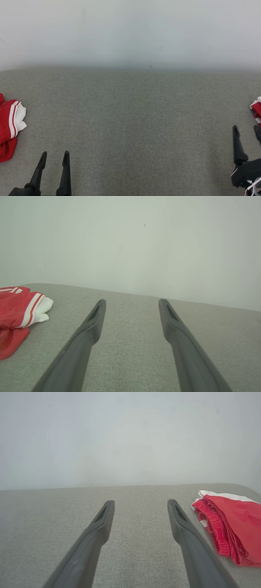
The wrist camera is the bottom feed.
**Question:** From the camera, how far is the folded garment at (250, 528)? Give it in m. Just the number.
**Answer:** 0.195

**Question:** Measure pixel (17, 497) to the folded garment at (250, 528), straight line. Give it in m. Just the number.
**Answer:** 0.593

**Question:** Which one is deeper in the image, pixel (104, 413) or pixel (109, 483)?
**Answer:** pixel (109, 483)

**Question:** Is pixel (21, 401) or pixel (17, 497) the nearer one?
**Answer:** pixel (17, 497)

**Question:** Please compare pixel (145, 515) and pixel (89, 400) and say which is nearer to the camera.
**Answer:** pixel (145, 515)

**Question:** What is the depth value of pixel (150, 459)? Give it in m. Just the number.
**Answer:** 0.544

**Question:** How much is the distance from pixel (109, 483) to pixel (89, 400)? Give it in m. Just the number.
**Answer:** 0.309

